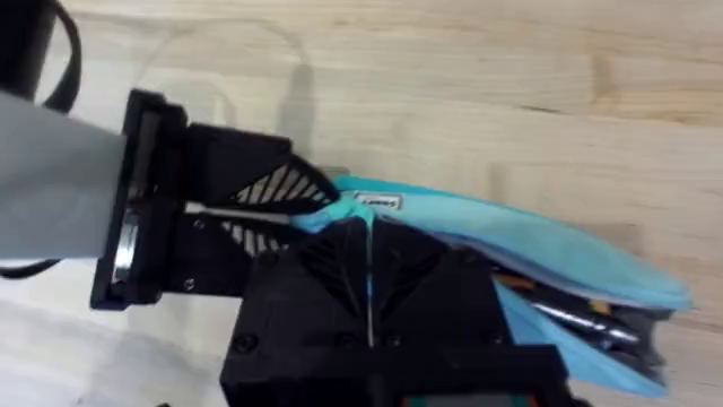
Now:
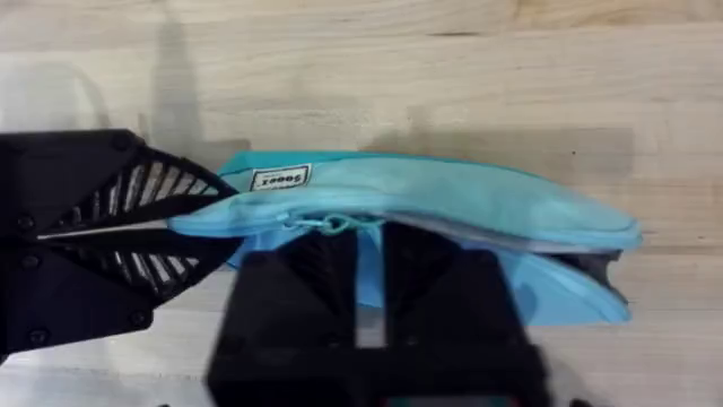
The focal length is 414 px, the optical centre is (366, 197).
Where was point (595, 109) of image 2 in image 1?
[655, 190]
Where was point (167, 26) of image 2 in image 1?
[301, 67]
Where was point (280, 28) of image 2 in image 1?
[392, 83]
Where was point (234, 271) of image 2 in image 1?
hidden
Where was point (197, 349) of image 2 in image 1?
hidden
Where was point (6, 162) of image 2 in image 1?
[204, 144]
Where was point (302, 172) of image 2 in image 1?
[396, 199]
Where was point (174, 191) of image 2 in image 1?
[302, 195]
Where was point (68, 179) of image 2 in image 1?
[240, 165]
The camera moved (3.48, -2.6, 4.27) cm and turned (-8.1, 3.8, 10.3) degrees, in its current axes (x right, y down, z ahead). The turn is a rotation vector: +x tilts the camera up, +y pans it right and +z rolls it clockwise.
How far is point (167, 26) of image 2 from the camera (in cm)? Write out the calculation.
Match in image 1: (301, 67)
Lens distortion: small
With the camera's turn undone = (301, 67) rotated by (8.1, -3.8, -10.3) degrees = (239, 15)
Disparity in x = 239 − 167 = 72 px
Pixels from centre = 239 − 366 = -127 px
Depth = (focal length × move right − pixels from centre × move ahead) ÷ disparity = (414 × 3.48 − (-127) × 4.27) ÷ 72 = (1440.72 − (-542.29)) ÷ 72 = 1983.01 ÷ 72 = 27.5 cm
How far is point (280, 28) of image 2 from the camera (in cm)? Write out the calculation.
Match in image 1: (392, 83)
Lens distortion: small
With the camera's turn undone = (392, 83) rotated by (8.1, -3.8, -10.3) degrees = (338, 17)
Disparity in x = 338 − 280 = 58 px
Pixels from centre = 338 − 366 = -28 px
Depth = (focal length × move right − pixels from centre × move ahead) ÷ disparity = (414 × 3.48 − (-28) × 4.27) ÷ 58 = (1440.72 − (-119.56)) ÷ 58 = 1560.28 ÷ 58 = 26.9 cm
